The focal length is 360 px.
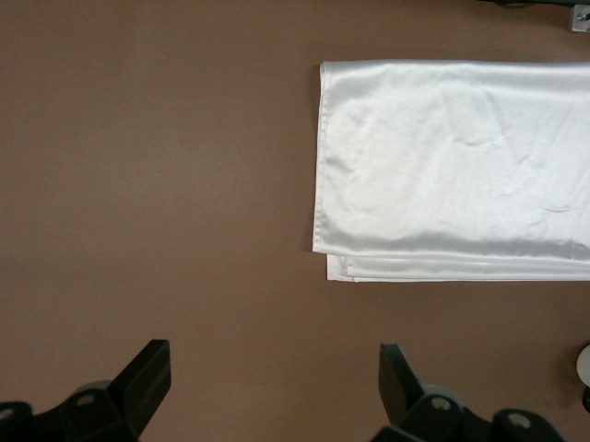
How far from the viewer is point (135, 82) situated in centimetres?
58.3

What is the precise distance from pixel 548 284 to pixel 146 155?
0.715 meters

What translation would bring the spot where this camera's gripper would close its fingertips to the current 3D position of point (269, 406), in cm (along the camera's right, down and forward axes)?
(-3.9, 25.6, 45.8)

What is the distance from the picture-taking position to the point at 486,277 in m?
0.599

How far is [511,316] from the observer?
0.611 meters

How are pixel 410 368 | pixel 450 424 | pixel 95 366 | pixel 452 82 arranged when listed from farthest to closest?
pixel 95 366
pixel 452 82
pixel 410 368
pixel 450 424

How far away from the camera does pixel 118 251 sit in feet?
1.976

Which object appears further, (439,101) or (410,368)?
(439,101)

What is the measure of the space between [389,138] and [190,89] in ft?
1.105

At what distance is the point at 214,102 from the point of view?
58.5 cm

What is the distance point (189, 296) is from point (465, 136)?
0.534 meters

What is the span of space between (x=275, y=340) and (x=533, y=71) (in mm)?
616

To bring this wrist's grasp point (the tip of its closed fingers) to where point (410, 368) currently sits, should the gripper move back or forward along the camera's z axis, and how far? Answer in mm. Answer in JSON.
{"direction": "back", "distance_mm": 36}

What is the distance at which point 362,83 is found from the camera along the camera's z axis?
570 mm

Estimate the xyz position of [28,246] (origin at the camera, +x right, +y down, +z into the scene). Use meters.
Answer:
(-0.458, 0.036, 0.600)

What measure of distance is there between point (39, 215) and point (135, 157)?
19.2cm

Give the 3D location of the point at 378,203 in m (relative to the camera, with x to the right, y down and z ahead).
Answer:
(0.134, -0.035, 0.593)

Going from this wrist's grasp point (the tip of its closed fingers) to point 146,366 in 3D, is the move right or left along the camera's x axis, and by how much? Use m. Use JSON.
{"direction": "left", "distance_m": 0.044}

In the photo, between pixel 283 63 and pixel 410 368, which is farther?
pixel 283 63

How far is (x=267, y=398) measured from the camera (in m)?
0.621

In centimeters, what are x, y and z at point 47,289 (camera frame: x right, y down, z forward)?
(-42.8, 11.1, 60.6)

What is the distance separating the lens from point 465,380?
619 mm

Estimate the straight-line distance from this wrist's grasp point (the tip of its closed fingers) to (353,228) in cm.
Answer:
44.4

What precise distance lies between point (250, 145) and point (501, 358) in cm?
56.5

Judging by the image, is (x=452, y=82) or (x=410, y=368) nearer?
(x=410, y=368)

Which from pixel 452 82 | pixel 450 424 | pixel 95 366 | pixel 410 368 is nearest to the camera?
pixel 450 424

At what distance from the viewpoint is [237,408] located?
2.041 feet
